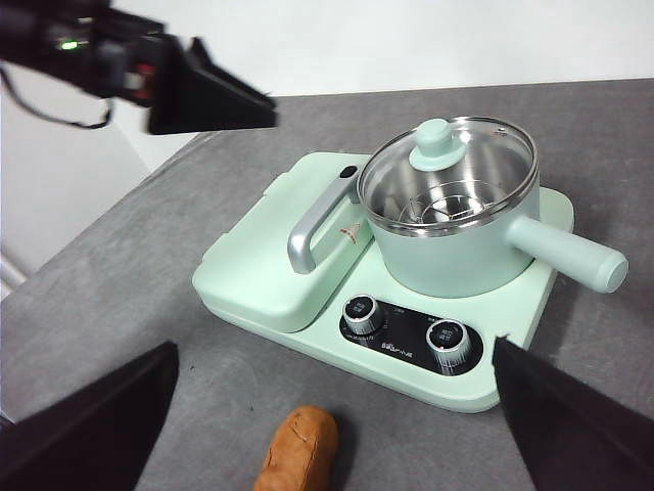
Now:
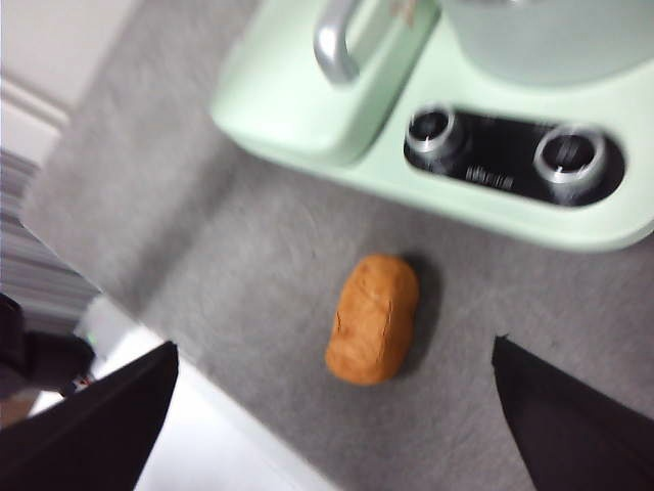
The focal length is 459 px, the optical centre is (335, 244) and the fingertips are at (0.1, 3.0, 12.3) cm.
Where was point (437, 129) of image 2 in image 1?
[364, 312]
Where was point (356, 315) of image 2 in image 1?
[285, 452]
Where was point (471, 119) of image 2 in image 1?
[388, 308]
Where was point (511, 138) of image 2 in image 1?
[413, 323]
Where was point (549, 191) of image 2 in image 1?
[435, 362]
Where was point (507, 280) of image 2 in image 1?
[407, 438]
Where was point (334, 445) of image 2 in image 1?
out of view
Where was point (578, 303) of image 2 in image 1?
[456, 458]
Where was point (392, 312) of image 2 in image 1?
[316, 451]
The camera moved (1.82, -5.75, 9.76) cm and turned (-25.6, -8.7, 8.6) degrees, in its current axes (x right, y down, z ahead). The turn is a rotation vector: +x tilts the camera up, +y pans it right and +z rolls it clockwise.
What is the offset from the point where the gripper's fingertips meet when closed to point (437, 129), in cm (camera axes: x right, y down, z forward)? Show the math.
Match in image 1: (364, 312)
Lens distortion: small
With the camera's turn undone = (364, 312) rotated by (25.6, 8.7, -8.6) degrees = (433, 90)
Parallax in y = 90 - 129 = -39 px
Pixels from centre = 90 - 244 = -154 px
Depth = (focal length * move down - pixels from centre * move ahead) / parallax = (459 * (-5.75) - (-154) * 9.76) / (-39) = (-2639.25 - (-1503.04)) / (-39) = -1136.21 / (-39) = 29.1 cm
Right of the camera = (x - centre x) * depth / focal length = (437 - 335) * 29.1 / 459 = 6.5 cm
Down from the camera = (y - centre y) * depth / focal length = (129 - 244) * 29.1 / 459 = -7.3 cm
Offset = (right, down, depth) - fingertips = (6.5, -7.3, 29.1) - (0.1, 3.0, 12.3) = (6.4, -10.3, 16.8) cm
Would the fingertips close on that exact spot? no
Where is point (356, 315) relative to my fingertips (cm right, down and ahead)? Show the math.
Match in image 1: (285, 452)
Lens distortion: small
With the camera's turn undone = (285, 452) rotated by (25.6, 8.7, -8.6) degrees = (371, 234)
Parallax in y = 234 - 315 = -81 px
Pixels from centre = 234 - 244 = -10 px
Depth = (focal length * move down - pixels from centre * move ahead) / parallax = (459 * (-5.75) - (-10) * 9.76) / (-81) = (-2639.25 - (-97.6)) / (-81) = -2541.65 / (-81) = 31.4 cm
Right of the camera = (x - centre x) * depth / focal length = (356 - 335) * 31.4 / 459 = 1.4 cm
Down from the camera = (y - centre y) * depth / focal length = (315 - 244) * 31.4 / 459 = 4.9 cm
Offset = (right, down, depth) - fingertips = (1.4, 4.9, 31.4) - (0.1, 3.0, 12.3) = (1.3, 1.9, 19.1) cm
Would the fingertips close on that exact spot? no
